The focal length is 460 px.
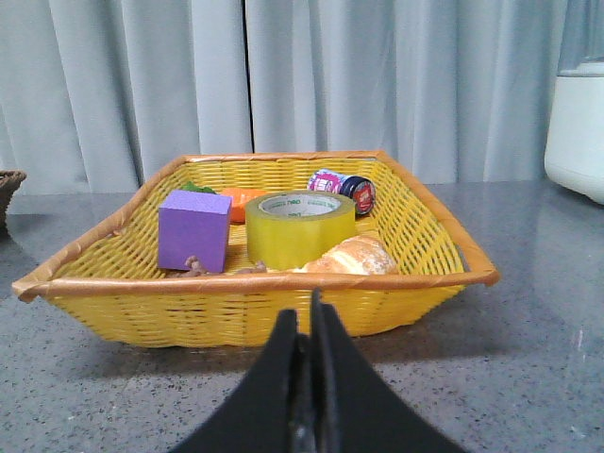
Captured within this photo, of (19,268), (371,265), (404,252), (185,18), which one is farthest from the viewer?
(185,18)

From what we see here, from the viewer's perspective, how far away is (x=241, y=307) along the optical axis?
279mm

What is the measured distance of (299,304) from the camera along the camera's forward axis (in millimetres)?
281

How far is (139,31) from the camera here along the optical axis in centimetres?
71.0

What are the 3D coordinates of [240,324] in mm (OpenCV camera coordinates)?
(-36, 67, 289)

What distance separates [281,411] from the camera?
0.231 ft

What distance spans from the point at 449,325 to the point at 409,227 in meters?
0.11

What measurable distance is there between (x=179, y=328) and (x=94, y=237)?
135 mm

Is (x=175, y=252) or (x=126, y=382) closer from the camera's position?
(x=126, y=382)

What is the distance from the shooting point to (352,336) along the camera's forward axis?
0.33 meters

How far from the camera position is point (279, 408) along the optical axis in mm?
71

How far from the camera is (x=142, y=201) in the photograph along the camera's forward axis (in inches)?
19.32

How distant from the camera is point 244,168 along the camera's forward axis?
2.041 feet

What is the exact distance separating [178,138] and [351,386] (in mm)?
741

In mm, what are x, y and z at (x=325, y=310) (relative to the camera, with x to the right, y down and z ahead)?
(6, 22, 110)

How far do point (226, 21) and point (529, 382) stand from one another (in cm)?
62.5

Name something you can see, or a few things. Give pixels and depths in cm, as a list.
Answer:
- purple block [195, 231]: 41.8 cm
- bright yellow woven basket [255, 307]: 28.0 cm
- translucent yellow tape [302, 229]: 41.3 cm

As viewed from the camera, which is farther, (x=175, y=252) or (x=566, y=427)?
(x=175, y=252)
